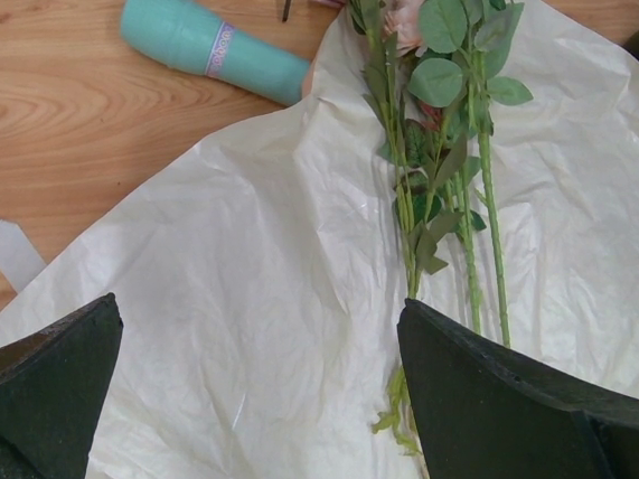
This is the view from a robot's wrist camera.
The teal tube at x=170, y=28 is positioned to the gripper's left.
With respect to the fingers, the paper at x=243, y=257 is located on the left.
